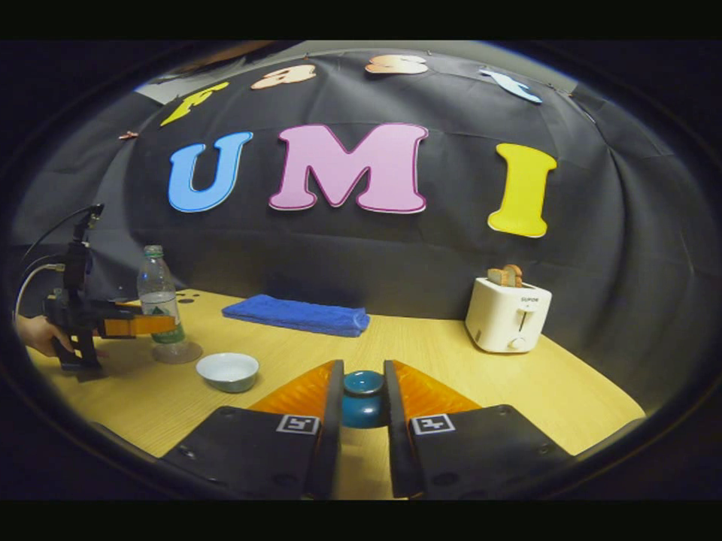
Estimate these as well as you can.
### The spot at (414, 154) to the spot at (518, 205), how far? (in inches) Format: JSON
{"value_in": 11.7}

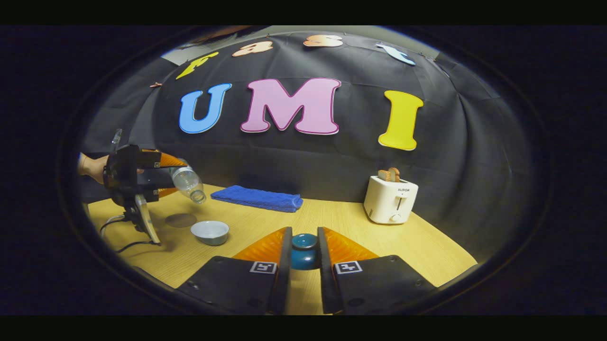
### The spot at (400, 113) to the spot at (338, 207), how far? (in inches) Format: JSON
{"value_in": 20.1}

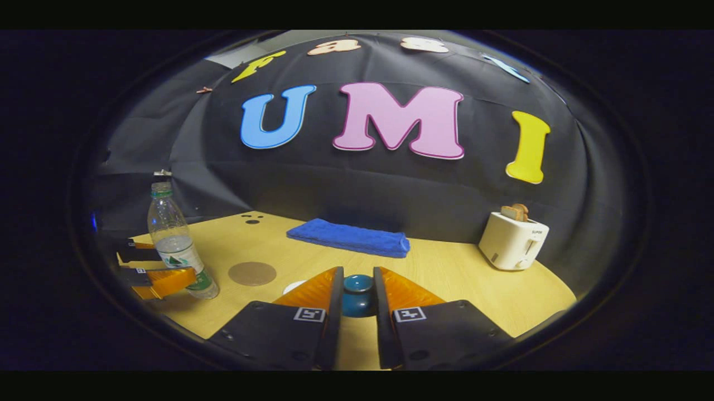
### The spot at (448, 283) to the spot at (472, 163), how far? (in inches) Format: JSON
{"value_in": 15.1}

